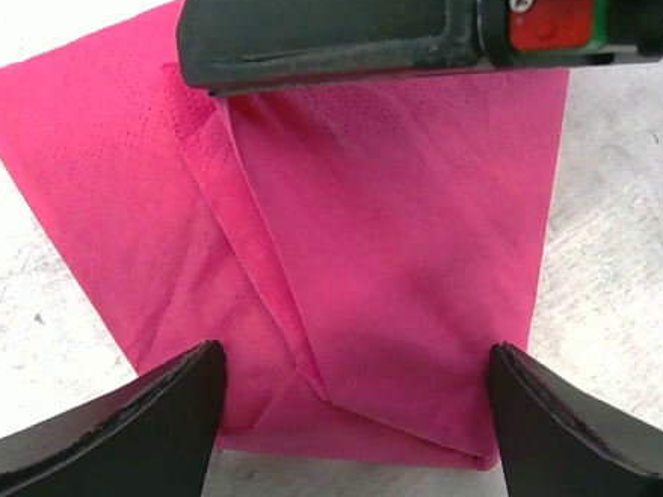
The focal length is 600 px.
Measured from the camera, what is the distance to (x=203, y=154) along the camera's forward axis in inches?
6.35

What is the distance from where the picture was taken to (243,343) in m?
0.15

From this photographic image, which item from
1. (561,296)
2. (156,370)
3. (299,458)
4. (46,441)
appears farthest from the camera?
(561,296)

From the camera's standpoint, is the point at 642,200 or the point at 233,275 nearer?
the point at 233,275

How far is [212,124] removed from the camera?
0.16 metres

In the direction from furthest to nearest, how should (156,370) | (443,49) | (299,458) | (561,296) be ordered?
1. (561,296)
2. (299,458)
3. (156,370)
4. (443,49)

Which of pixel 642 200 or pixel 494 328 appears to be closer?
pixel 494 328

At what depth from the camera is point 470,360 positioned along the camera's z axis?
15.7 centimetres

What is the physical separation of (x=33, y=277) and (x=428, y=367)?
0.338 ft

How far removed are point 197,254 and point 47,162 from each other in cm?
4.6

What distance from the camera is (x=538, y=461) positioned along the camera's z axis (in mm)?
102

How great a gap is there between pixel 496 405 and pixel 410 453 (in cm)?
2.8

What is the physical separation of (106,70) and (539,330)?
14.2 centimetres

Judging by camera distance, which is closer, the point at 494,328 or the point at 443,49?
the point at 443,49

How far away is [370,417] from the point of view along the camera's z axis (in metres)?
0.15

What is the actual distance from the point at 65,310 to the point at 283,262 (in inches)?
2.21

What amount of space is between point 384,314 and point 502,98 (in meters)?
0.07

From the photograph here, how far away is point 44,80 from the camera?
16.6 cm

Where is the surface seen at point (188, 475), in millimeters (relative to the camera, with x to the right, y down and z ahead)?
(-30, 47, 122)

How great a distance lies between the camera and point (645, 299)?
17.8 cm

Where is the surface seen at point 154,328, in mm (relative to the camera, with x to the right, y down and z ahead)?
(-45, 21, 154)

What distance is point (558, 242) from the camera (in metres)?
0.18

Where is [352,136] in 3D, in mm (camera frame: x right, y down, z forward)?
(6, -29, 159)
